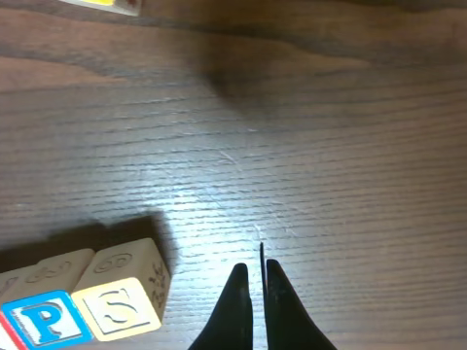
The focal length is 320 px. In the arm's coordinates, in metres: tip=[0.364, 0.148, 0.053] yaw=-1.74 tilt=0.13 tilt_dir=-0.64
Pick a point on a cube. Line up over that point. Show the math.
Cube: pixel (121, 291)
Where the gripper would land: (241, 206)
Offset right in the image ~ -0.051 m
Offset up in the image ~ -0.026 m
Image right, in the arm's axes = (cos(yaw), sin(yaw)) = (cos(-1.74), sin(-1.74)) = (-0.168, -0.986)
Image up, in the arm's axes = (-sin(yaw), cos(yaw)) = (0.986, -0.168)
Move = offset right * image right + offset up * image up = -0.051 * (-0.168, -0.986) + (-0.026) * (0.986, -0.168) = (-0.017, 0.055) m
New position = tip + move = (0.364, 0.148) + (-0.017, 0.055) = (0.347, 0.203) m
Distance to move = sqrt((-0.017)**2 + 0.055**2) = 0.058 m
Lined up before moving (within 0.02 m)? 0.058 >= 0.02, so no
